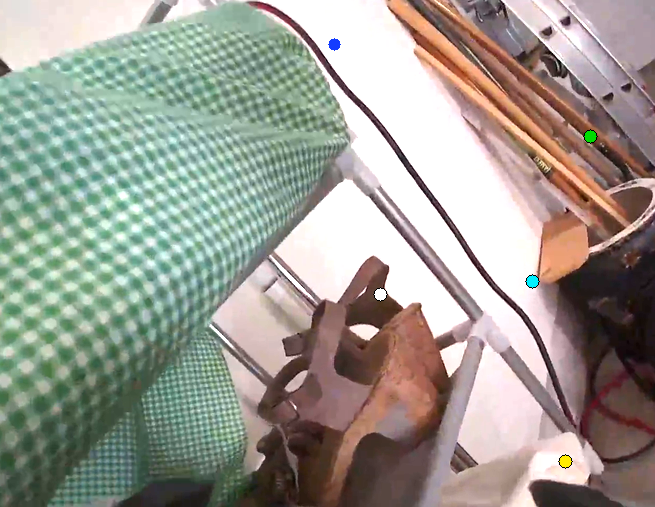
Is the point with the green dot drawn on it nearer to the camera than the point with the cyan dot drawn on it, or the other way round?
the point with the cyan dot drawn on it
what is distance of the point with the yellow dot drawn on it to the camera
I'd say 35.3 cm.
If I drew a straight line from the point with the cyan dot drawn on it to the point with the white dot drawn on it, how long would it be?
Looks like 102.6 cm.
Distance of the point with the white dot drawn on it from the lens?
Its depth is about 43.3 cm.
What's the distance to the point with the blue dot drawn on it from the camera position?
The camera is 119.1 cm from the point with the blue dot drawn on it.
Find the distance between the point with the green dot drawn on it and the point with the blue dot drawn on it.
About 94.2 cm apart.
